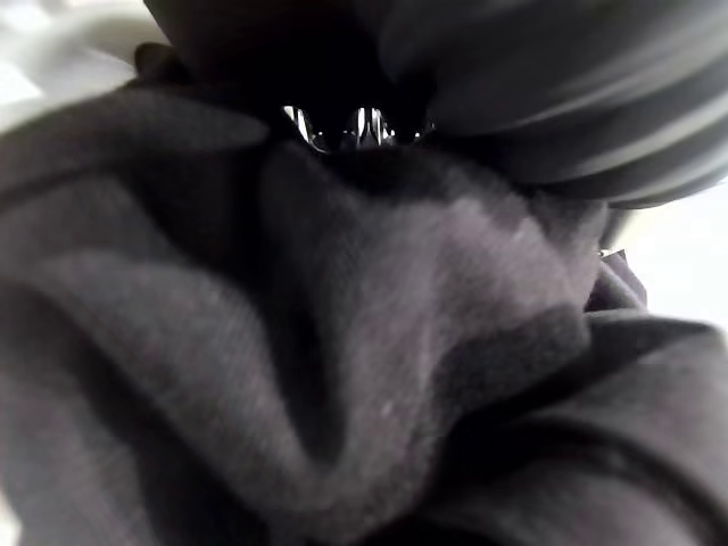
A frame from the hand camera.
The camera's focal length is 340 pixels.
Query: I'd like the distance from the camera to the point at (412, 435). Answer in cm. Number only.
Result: 5.5
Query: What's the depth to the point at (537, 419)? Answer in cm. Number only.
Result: 5.7
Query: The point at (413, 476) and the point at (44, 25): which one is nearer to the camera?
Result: point at (413, 476)
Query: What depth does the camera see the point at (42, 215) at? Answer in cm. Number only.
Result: 5.0
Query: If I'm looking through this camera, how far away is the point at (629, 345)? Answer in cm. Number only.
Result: 6.2
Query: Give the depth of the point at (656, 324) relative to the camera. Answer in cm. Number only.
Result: 6.2
